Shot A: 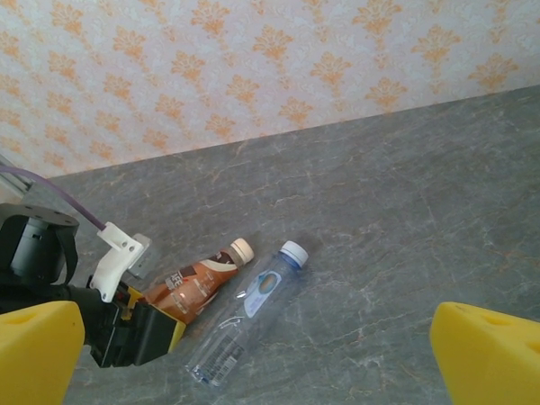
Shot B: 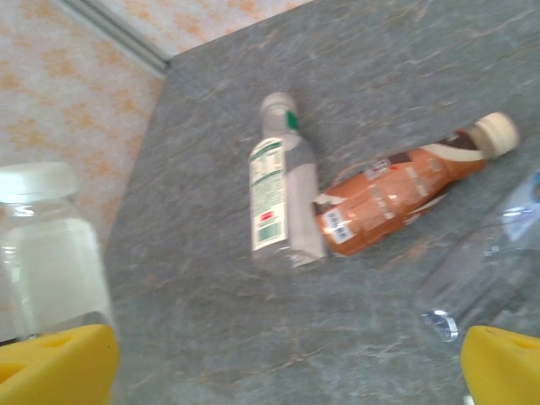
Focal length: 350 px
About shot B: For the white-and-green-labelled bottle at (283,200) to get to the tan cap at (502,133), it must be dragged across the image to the right.
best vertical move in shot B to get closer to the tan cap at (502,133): up
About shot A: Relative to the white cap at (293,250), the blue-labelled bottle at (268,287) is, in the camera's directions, 2.8cm left, 4.7cm down and 1.1cm forward.
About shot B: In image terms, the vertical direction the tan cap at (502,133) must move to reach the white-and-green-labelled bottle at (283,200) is down.
